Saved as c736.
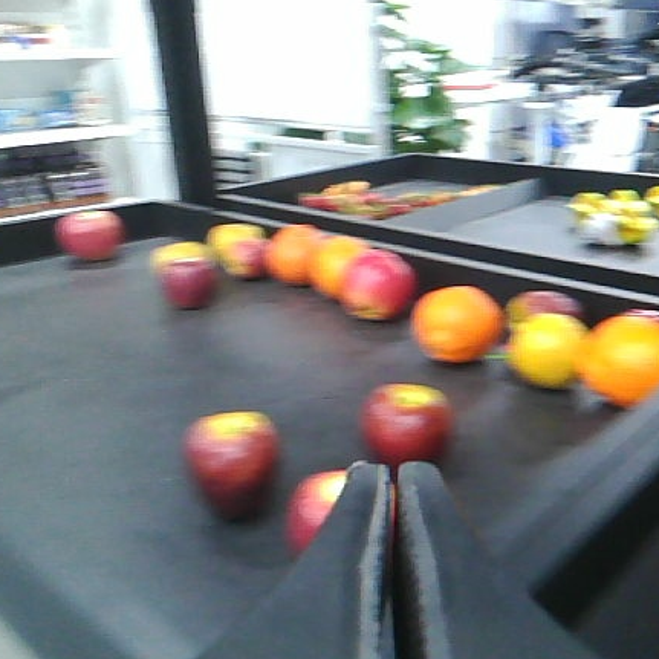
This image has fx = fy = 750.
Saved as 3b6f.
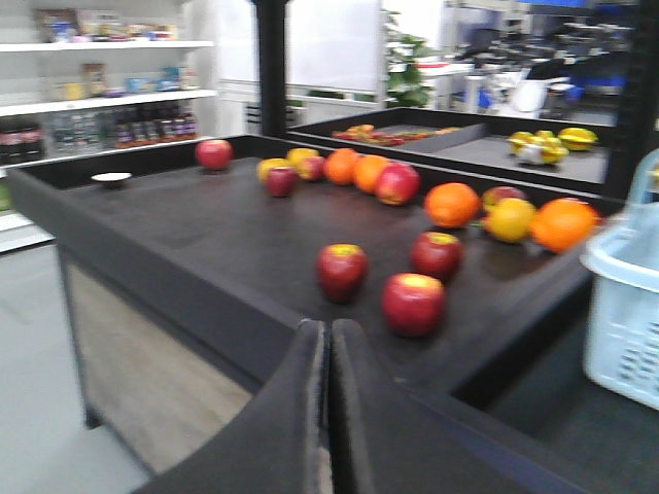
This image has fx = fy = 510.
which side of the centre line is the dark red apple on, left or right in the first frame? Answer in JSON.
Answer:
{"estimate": "left"}
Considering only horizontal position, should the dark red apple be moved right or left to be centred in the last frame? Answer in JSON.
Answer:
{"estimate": "left"}
